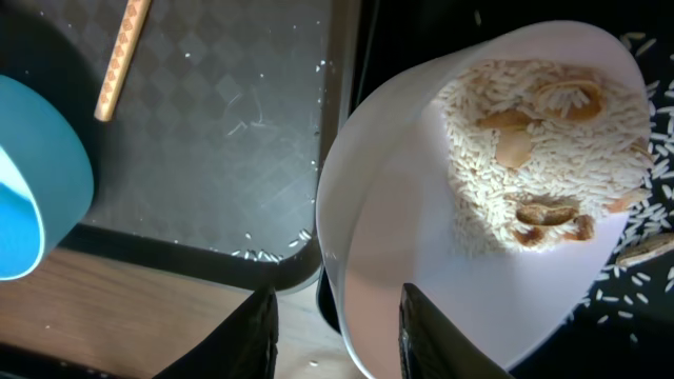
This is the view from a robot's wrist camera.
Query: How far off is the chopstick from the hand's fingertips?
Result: About 15.7 cm
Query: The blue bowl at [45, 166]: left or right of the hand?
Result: Left
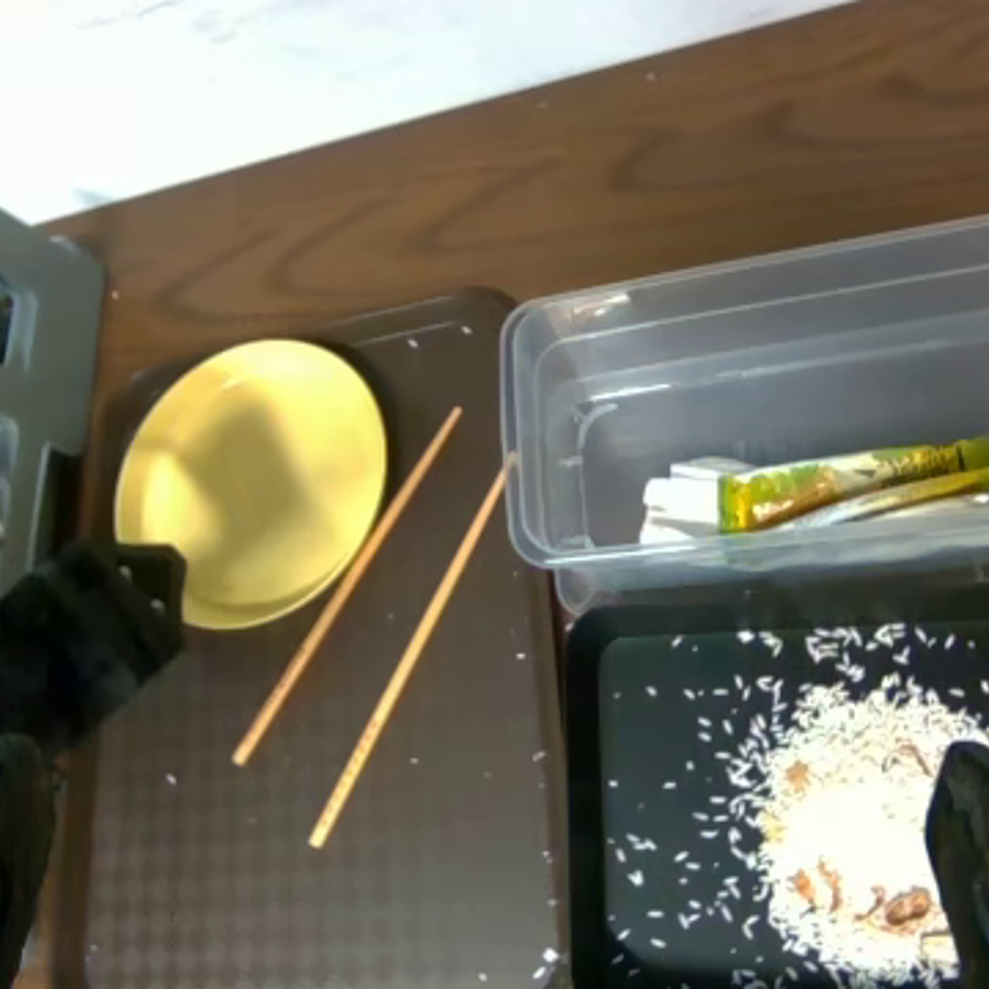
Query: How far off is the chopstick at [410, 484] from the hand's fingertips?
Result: About 43.7 cm
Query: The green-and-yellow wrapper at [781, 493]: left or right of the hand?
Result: Right
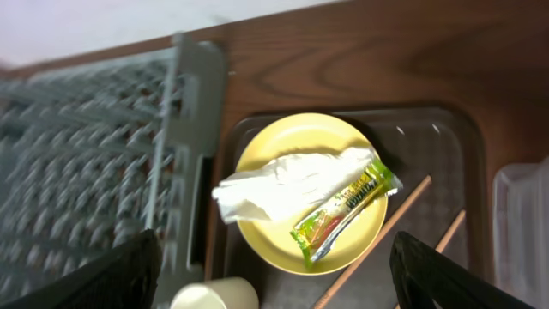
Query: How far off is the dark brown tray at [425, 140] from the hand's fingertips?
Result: About 26.9 cm
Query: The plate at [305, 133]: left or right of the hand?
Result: Right
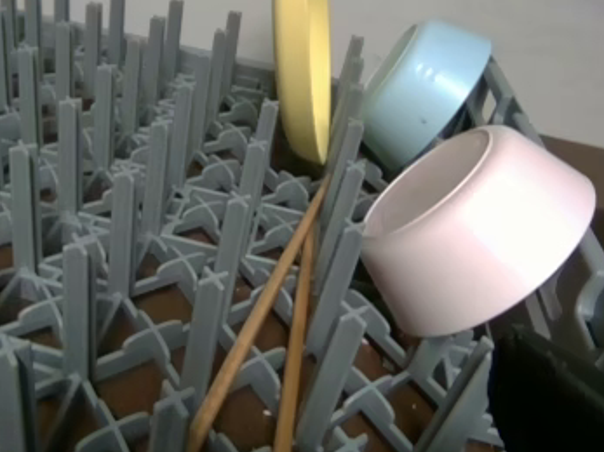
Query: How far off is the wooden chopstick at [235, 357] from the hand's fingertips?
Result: About 17.1 cm
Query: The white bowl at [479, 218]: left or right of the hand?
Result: Right
